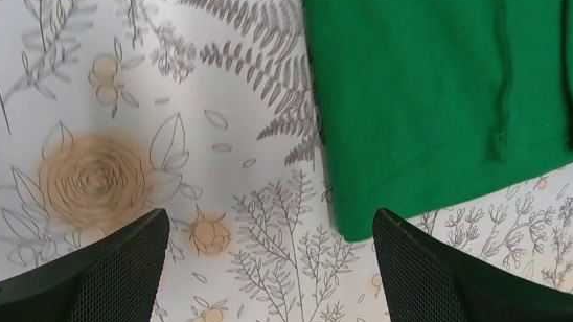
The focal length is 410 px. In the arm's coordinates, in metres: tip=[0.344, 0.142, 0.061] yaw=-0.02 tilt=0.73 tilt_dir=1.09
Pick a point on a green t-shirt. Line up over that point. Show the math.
Green t-shirt: pixel (457, 21)
Spot straight below the gripper: (232, 183)
Error right in the picture ≈ 0.118 m
Error up in the picture ≈ 0.076 m
Picture right, in the arm's axes = (cos(yaw), sin(yaw)) = (cos(-0.02), sin(-0.02)) = (1.000, -0.020)
Picture up, in the arm's axes = (-sin(yaw), cos(yaw)) = (0.020, 1.000)
Move = error right × picture right + error up × picture up = 0.118 × (1.000, -0.020) + 0.076 × (0.020, 1.000) = (0.120, 0.074) m
New position = tip + move = (0.344, 0.142) + (0.120, 0.074) = (0.464, 0.216) m
Length of the move = √(0.120² + 0.074²) = 0.141 m
Lined up already (within 0.02 m)? 0.141 ≥ 0.02, so no
